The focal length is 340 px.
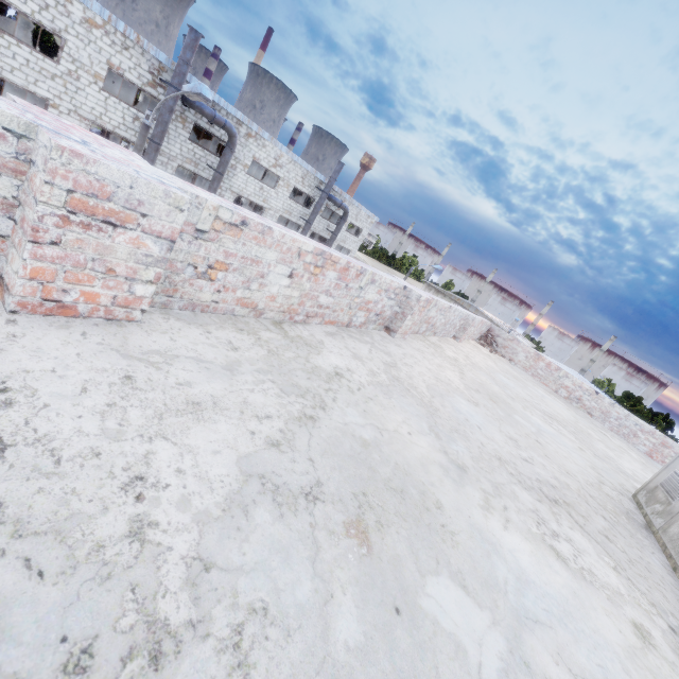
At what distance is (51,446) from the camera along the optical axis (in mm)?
1152

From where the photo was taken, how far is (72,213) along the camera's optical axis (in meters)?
1.48

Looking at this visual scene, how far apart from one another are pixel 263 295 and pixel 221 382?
1.17 m

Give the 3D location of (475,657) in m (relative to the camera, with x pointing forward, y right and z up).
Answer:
(1.34, 0.54, -1.25)

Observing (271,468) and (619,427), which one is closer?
(271,468)

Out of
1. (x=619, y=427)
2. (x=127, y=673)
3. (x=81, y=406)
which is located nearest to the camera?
(x=127, y=673)

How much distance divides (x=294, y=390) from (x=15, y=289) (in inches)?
59.5

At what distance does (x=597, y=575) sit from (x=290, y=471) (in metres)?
2.45

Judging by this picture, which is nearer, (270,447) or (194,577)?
(194,577)

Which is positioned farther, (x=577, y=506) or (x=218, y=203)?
(x=577, y=506)

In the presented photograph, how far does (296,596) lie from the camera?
1164mm

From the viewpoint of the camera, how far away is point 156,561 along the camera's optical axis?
1029 mm

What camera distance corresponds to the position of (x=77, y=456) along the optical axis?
117cm

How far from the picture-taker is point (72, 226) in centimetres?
151

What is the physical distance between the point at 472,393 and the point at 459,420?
158cm

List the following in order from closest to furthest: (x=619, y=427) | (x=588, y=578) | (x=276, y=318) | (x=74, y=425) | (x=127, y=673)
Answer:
(x=127, y=673), (x=74, y=425), (x=588, y=578), (x=276, y=318), (x=619, y=427)

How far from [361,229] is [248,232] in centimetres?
3681

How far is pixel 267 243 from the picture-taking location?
8.64 feet

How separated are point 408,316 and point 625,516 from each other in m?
3.57

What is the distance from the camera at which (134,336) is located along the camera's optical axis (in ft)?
6.22

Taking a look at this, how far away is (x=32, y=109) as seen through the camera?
1574mm

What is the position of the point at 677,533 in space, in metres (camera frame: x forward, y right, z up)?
(3.61, 3.60, -2.06)

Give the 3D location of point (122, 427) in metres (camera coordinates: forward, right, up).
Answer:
(1.36, -0.87, -0.35)
